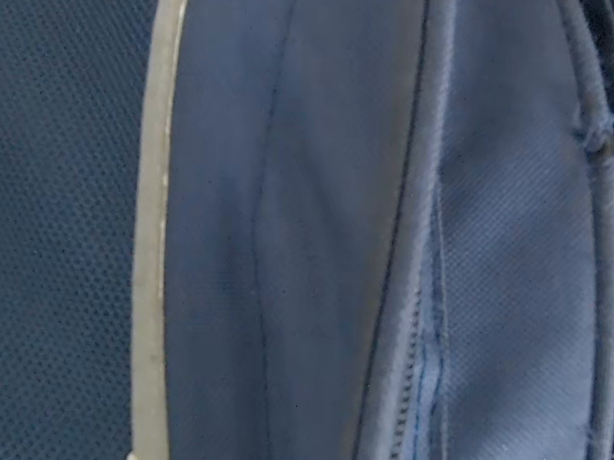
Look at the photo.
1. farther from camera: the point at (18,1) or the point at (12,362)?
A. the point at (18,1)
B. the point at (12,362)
A.
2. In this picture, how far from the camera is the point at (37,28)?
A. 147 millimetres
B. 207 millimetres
A.
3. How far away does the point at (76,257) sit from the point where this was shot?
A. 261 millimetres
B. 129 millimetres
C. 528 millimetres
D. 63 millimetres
B.
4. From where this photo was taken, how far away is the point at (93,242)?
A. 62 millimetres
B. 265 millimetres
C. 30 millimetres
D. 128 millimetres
D.
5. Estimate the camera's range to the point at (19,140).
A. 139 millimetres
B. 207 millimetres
A.
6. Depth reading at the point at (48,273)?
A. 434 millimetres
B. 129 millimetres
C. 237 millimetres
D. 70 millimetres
B.
